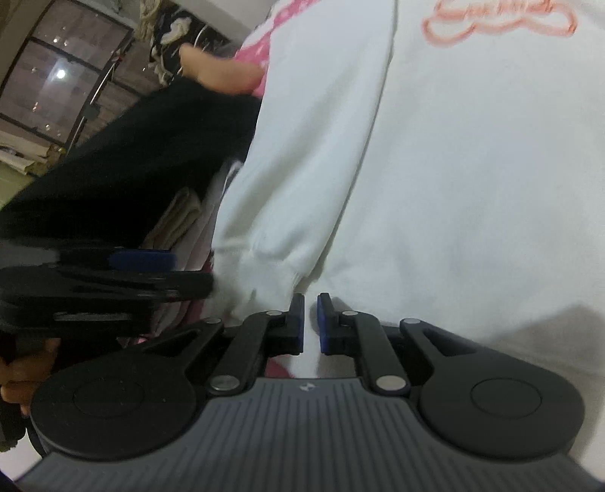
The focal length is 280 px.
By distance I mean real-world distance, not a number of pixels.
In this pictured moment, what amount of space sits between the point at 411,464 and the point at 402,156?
176 mm

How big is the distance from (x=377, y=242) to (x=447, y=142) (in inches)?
3.10

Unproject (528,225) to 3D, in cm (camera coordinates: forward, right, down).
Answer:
(10.9, 10.9, -0.7)

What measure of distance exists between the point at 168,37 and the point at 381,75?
5.583 feet

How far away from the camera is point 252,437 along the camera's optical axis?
0.042 metres

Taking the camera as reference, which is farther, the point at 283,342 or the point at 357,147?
the point at 357,147

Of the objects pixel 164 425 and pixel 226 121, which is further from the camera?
pixel 226 121

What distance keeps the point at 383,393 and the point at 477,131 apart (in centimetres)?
15.9

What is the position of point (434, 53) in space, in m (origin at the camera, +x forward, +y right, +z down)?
(0.177, 0.103, -0.152)

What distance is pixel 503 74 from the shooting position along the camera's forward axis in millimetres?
132

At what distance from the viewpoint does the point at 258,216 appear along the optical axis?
0.668 ft

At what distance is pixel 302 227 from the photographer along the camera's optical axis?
181mm

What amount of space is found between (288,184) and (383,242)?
0.081 metres

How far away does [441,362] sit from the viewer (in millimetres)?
61

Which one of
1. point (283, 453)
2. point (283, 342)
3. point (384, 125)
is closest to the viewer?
point (283, 453)

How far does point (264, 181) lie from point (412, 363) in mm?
165

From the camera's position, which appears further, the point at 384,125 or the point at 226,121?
the point at 226,121

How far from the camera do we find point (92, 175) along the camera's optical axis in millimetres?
201

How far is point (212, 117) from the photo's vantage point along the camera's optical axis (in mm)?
278

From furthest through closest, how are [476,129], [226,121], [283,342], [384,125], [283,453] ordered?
[226,121]
[384,125]
[476,129]
[283,342]
[283,453]

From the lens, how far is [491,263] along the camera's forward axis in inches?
4.68

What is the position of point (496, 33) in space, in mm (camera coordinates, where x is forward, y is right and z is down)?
(139, 149, -163)

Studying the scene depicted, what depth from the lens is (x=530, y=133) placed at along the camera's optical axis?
0.378ft
